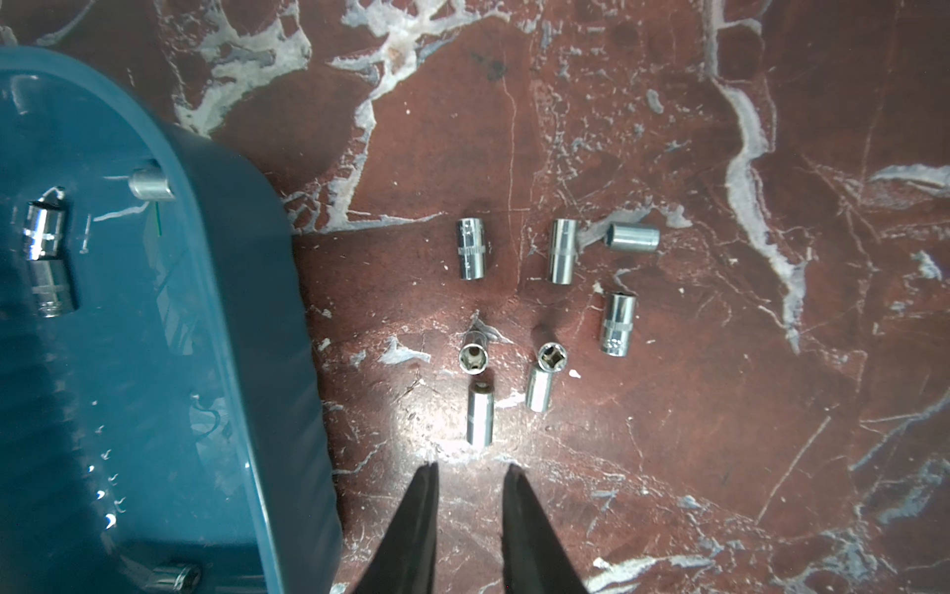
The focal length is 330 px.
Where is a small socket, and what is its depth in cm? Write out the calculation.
Position in the image: (473, 355)
Endpoints: (473, 330), (473, 374)
Span in pixels = 374 - 330 = 44 px
Physical span ~ 1.9 cm
Distance = focal length * physical span / span in pixels = 330 * 1.9 / 44 = 14.2 cm
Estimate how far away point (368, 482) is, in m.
0.18
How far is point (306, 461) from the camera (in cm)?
14.1
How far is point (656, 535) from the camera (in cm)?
17.3
